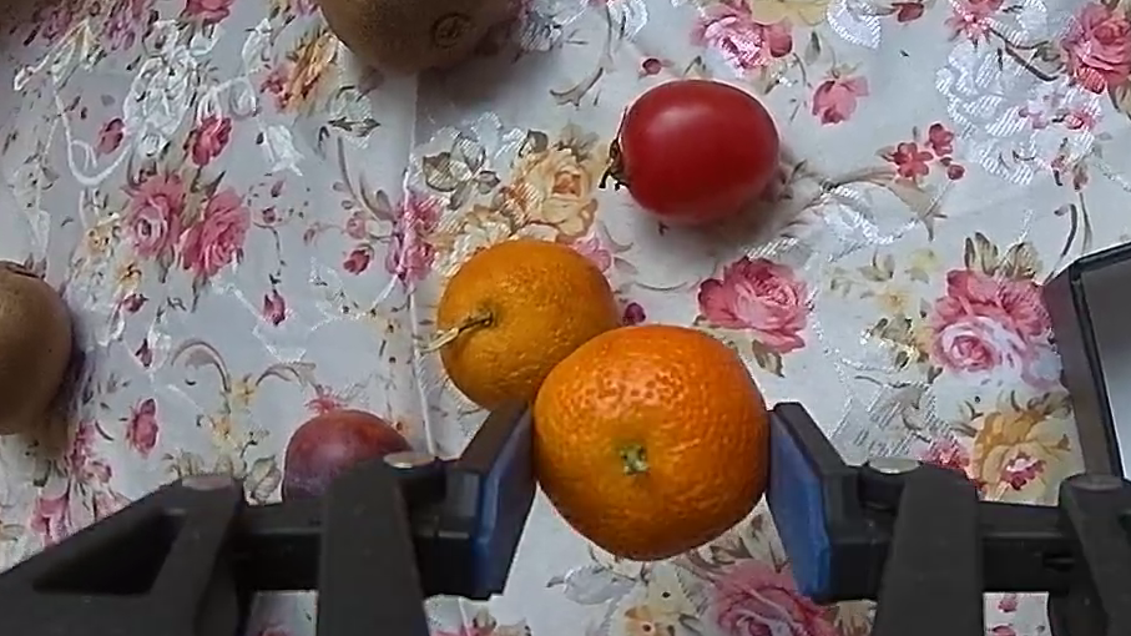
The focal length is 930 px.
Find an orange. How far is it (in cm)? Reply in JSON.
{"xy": [647, 423], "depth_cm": 12.3}
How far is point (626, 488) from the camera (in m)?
0.121
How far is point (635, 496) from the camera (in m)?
0.121
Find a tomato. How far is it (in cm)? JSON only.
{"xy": [696, 147], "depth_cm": 20.9}
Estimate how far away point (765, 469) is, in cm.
12.7
